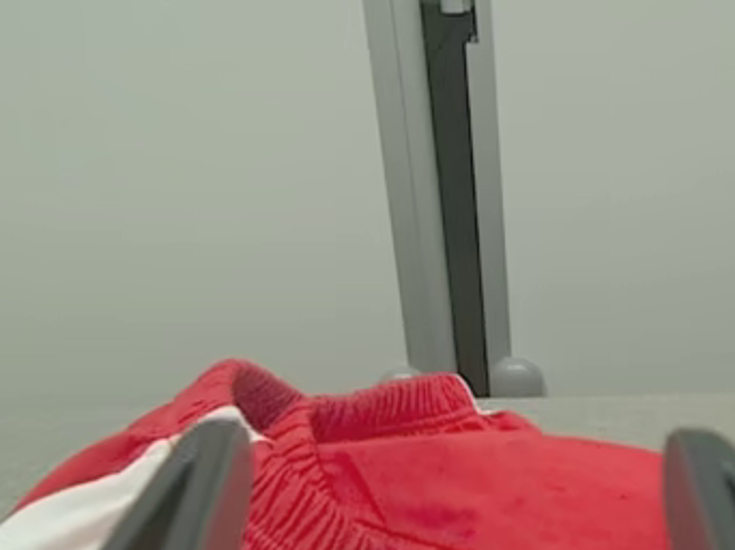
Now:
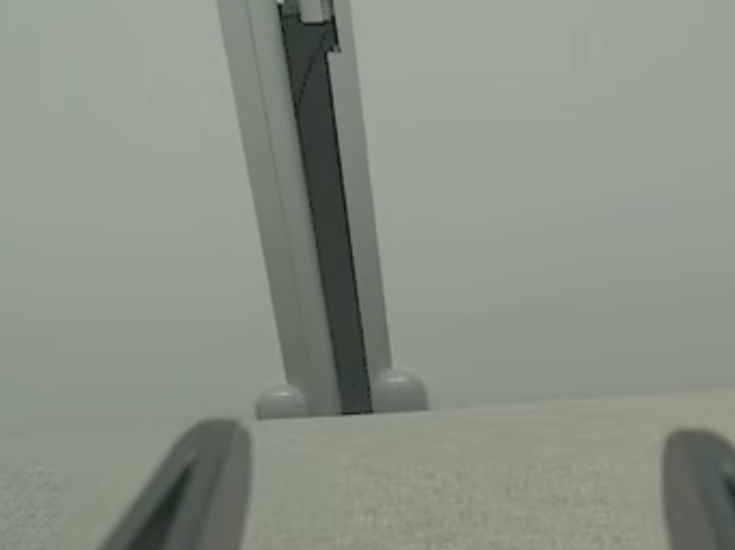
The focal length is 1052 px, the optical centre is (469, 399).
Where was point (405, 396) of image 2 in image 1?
[522, 382]
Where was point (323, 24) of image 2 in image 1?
[463, 15]
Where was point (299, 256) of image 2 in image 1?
[428, 241]
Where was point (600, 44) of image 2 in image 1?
out of view
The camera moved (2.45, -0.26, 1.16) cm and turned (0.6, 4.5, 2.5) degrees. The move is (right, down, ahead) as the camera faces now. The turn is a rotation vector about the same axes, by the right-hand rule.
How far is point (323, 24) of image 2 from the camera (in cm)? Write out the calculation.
Same point in image 1: (463, 15)
Lens distortion: small
Without the rotation = (463, 15) rotated by (-0.6, -4.5, -2.5) degrees = (364, 28)
Shift in x = 364 - 323 = 41 px
Pixels from centre = 364 - 469 = -105 px
Depth = (focal length × move right - pixels from centre × move ahead) / shift = (1052 × 2.45 - (-105) × 1.16) / 41 = (2577.4 - (-121.8)) / 41 = 2699.2 / 41 = 65.8 cm
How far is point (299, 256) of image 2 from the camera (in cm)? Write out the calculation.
Same point in image 1: (428, 241)
Lens distortion: small
Without the rotation = (428, 241) rotated by (-0.6, -4.5, -2.5) degrees = (338, 255)
Shift in x = 338 - 299 = 39 px
Pixels from centre = 338 - 469 = -131 px
Depth = (focal length × move right - pixels from centre × move ahead) / shift = (1052 × 2.45 - (-131) × 1.16) / 39 = (2577.4 - (-151.96)) / 39 = 2729.36 / 39 = 70.0 cm
